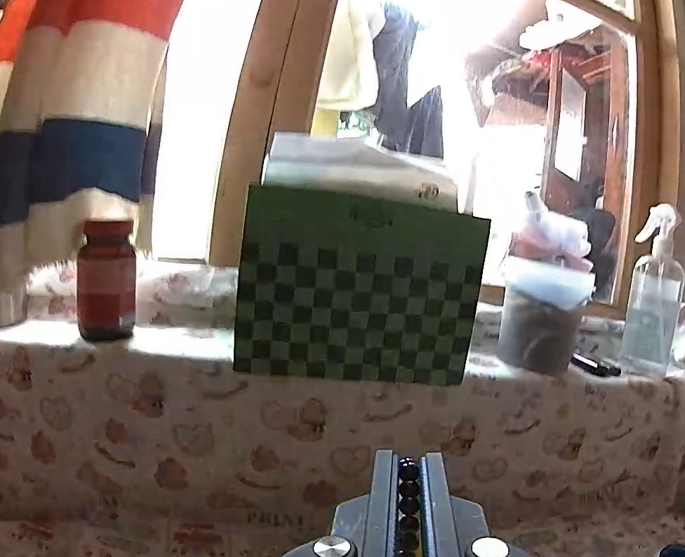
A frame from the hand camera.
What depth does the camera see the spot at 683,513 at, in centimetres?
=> 38.1cm
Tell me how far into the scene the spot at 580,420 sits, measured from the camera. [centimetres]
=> 36.4cm
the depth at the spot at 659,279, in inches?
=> 16.6in
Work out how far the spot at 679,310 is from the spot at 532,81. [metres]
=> 0.894m
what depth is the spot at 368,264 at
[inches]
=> 11.7in
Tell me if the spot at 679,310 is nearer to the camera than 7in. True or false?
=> False
